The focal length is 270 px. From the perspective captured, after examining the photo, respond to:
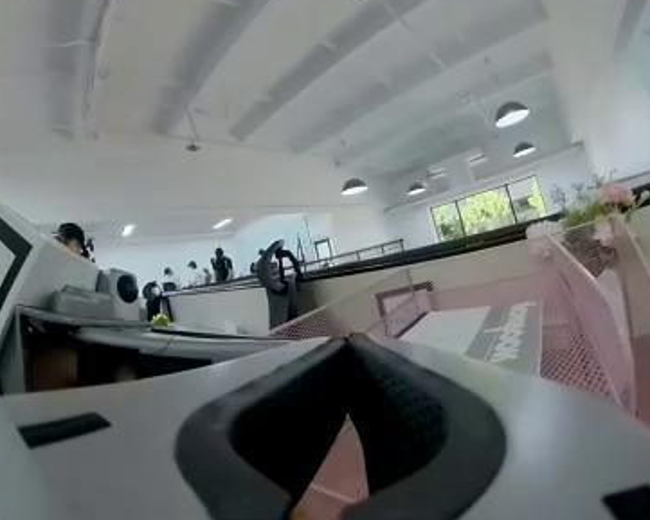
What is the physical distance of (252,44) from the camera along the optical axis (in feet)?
8.128

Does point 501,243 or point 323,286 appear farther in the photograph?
point 323,286

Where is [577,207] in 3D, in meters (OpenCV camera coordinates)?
(0.392, -0.063, 0.318)

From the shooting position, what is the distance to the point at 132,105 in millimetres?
2896

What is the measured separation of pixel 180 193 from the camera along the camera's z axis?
4.441 metres

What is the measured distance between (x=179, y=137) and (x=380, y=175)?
4041mm

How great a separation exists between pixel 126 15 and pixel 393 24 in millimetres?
2910

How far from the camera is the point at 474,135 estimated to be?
181.64 inches

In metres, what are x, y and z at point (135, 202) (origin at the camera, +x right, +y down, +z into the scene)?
(-3.203, -0.835, 4.077)

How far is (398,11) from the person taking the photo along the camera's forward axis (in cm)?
220.8

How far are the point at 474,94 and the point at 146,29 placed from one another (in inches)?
193.21

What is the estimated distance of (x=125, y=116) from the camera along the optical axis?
3047mm

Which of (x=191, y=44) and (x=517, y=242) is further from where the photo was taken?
(x=191, y=44)

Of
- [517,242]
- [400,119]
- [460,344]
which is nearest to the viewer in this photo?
[460,344]

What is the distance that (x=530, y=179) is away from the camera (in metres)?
4.241

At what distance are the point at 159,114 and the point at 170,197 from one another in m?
1.478

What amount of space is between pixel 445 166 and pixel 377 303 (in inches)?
223.19

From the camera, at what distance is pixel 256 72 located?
9.915 ft

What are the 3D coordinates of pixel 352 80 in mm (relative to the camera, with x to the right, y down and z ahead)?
(366, -2640, 3421)

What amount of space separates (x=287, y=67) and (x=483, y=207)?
4420mm

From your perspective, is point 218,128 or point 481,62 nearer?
point 481,62

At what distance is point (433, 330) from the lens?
26.3 centimetres

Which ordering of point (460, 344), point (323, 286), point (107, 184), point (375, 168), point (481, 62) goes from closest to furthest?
point (460, 344) < point (323, 286) < point (481, 62) < point (107, 184) < point (375, 168)
